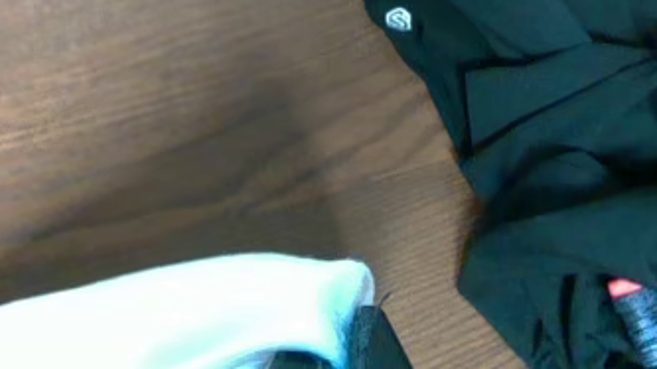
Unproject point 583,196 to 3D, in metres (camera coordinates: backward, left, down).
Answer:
(-0.346, -0.138, 0.006)

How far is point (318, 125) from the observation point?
15.92 inches

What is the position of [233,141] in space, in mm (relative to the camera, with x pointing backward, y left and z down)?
(-398, 58, -28)

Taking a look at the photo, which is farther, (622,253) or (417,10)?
(417,10)

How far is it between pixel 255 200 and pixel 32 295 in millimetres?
135

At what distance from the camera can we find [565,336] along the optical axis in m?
0.373

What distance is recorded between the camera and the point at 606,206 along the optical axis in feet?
1.084

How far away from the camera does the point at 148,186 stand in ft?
1.273

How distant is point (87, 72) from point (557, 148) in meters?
0.291

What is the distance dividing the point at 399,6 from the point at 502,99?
92 millimetres

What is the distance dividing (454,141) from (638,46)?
0.142 m

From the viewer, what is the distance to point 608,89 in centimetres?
36.7

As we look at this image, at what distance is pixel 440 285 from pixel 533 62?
145 millimetres

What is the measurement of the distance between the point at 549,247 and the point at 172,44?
10.19 inches

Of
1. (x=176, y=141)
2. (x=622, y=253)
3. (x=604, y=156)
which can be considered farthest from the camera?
(x=176, y=141)

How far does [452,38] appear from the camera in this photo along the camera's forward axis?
399 mm

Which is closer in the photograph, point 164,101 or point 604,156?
point 604,156

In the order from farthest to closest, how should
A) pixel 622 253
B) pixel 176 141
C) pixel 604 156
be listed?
pixel 176 141 → pixel 604 156 → pixel 622 253

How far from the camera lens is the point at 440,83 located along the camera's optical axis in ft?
1.334

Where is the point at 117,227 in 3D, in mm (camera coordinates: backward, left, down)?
(-382, 123, 25)

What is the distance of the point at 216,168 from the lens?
39.4 cm

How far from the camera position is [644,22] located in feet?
1.396
